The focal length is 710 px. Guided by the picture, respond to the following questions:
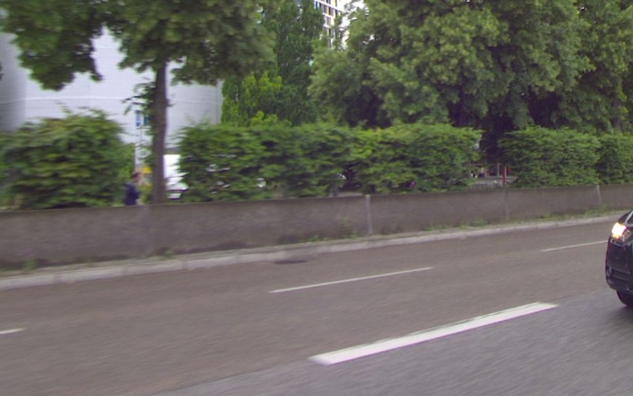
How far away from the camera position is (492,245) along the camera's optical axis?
529 inches

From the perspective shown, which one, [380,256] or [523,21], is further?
[523,21]

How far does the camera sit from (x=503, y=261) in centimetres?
1065

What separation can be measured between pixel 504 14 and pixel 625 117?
8.44m

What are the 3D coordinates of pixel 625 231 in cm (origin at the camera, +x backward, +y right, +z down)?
(-669, 297, 31)

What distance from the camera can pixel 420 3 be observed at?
2074 centimetres

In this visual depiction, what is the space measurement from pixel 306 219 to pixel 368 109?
10.6 metres

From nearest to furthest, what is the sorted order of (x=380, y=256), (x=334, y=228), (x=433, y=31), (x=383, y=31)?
1. (x=380, y=256)
2. (x=334, y=228)
3. (x=433, y=31)
4. (x=383, y=31)

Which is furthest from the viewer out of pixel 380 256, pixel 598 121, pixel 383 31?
pixel 598 121

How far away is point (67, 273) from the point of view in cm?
1064

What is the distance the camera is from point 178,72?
58.1 ft

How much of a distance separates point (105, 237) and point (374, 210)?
5833 mm

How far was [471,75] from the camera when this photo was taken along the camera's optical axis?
19702 mm

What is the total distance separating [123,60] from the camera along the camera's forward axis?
46.5 ft

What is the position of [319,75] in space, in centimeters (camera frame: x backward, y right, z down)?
(-2245, 11, -375)

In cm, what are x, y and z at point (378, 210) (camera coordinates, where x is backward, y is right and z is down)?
(-1537, 136, 25)

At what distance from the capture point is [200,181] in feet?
44.4

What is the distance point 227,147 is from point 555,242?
659 centimetres

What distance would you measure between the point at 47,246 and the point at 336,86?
12878mm

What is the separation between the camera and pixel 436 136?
1745 centimetres

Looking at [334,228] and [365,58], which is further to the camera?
[365,58]

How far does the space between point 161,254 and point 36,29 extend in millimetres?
5334
